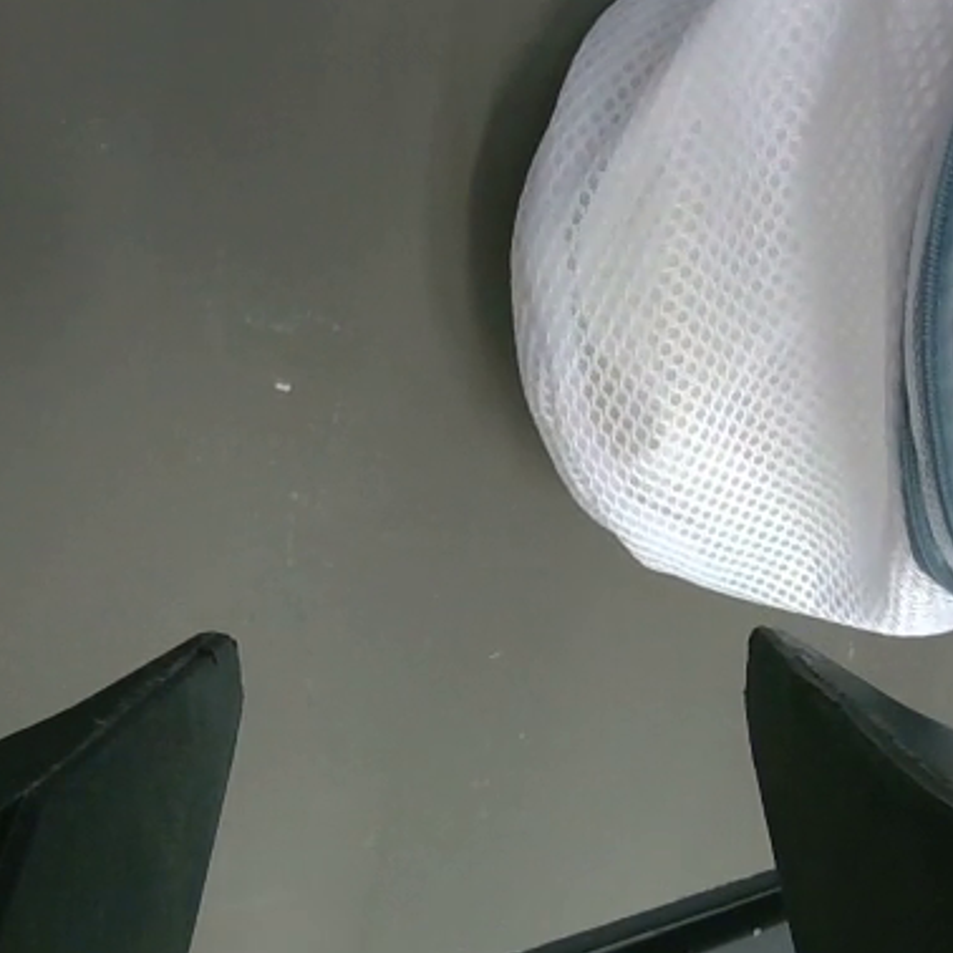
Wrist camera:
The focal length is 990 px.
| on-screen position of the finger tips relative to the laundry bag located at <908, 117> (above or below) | Below. |
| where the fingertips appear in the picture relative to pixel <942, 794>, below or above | Above. |
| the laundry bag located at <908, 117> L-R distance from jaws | 8 cm right. |
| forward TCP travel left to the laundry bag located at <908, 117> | 10 cm. |
